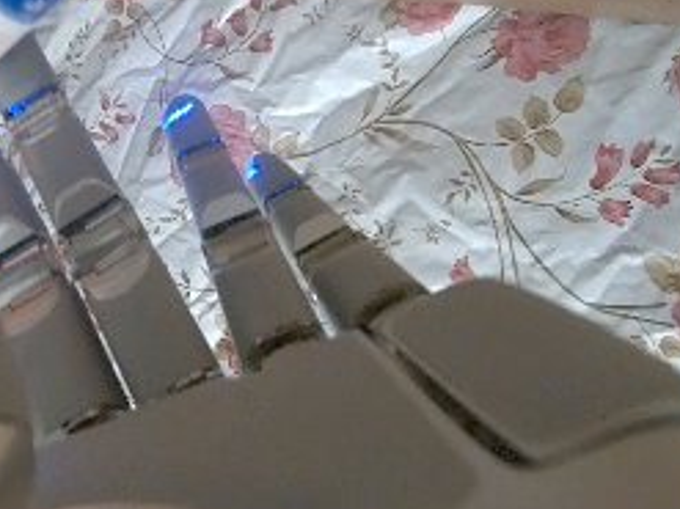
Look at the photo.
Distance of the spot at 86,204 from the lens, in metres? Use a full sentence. From where the picture was taken, the spot at 86,204 is about 0.115 m away.
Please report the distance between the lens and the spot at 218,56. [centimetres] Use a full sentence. From where the picture was taken, the spot at 218,56 is about 55.5 cm away.
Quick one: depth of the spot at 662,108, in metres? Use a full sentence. Along the camera's viewing axis, the spot at 662,108 is 0.494 m out.
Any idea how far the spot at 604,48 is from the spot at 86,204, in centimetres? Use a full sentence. As the crow flies, the spot at 604,48 to the spot at 86,204 is 46.7 cm.
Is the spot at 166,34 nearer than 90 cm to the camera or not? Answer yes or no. yes
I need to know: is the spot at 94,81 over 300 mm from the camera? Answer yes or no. yes
